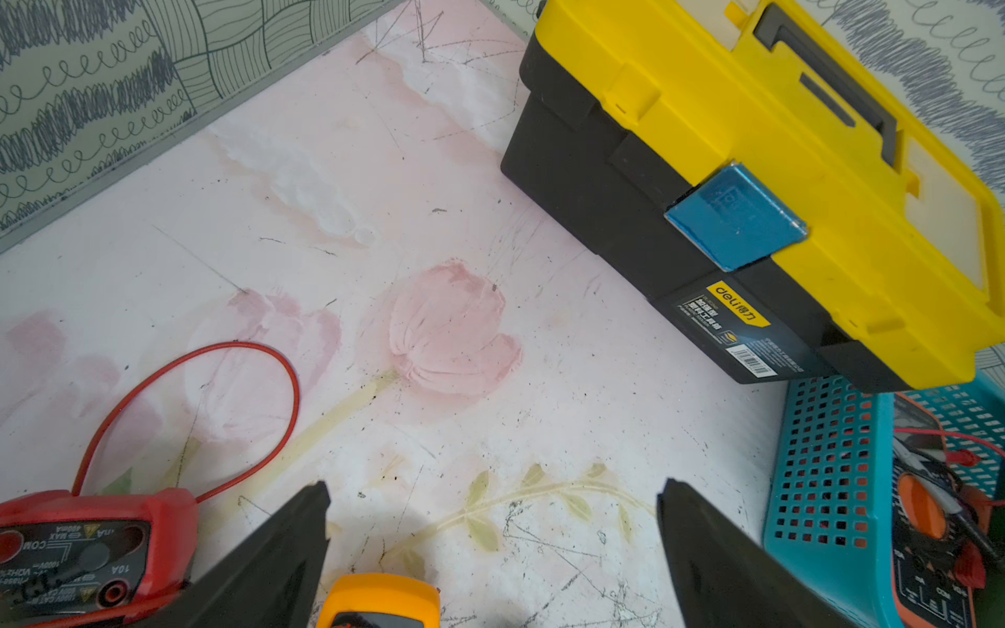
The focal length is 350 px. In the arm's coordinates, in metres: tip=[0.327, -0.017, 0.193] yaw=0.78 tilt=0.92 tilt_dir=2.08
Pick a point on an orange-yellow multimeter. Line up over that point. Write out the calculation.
Orange-yellow multimeter: pixel (371, 600)
Where the gripper would land: (416, 481)
Gap right in the image ≈ -0.023 m
Gap up in the image ≈ -0.052 m
Image right, in the arm's axes = (cos(yaw), sin(yaw)) = (cos(0.78), sin(0.78)) = (0.711, 0.703)
Image up, in the arm's axes = (-sin(yaw), cos(yaw)) = (-0.703, 0.711)
Move = gap right * image right + gap up * image up = -0.023 * (0.711, 0.703) + (-0.052) * (-0.703, 0.711) = (0.020, -0.053) m
New position = tip + move = (0.327, -0.017) + (0.020, -0.053) = (0.347, -0.070) m
Distance to move = sqrt(0.020^2 + (-0.053)^2) = 0.057 m
Lined up before moving (within 0.02 m)? 0.057 >= 0.02, so no
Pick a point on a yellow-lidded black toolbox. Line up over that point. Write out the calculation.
Yellow-lidded black toolbox: pixel (703, 112)
Where the gripper would land: (416, 481)
Gap right in the image ≈ 0.133 m
Gap up in the image ≈ 0.190 m
Image right, in the arm's axes = (cos(yaw), sin(yaw)) = (cos(0.78), sin(0.78)) = (0.711, 0.703)
Image up, in the arm's axes = (-sin(yaw), cos(yaw)) = (-0.703, 0.711)
Move = gap right * image right + gap up * image up = 0.133 * (0.711, 0.703) + 0.190 * (-0.703, 0.711) = (-0.039, 0.229) m
New position = tip + move = (0.327, -0.017) + (-0.039, 0.229) = (0.288, 0.212) m
Distance to move = sqrt((-0.039)^2 + 0.229^2) = 0.232 m
Lined up before moving (within 0.02 m)? 0.232 >= 0.02, so no
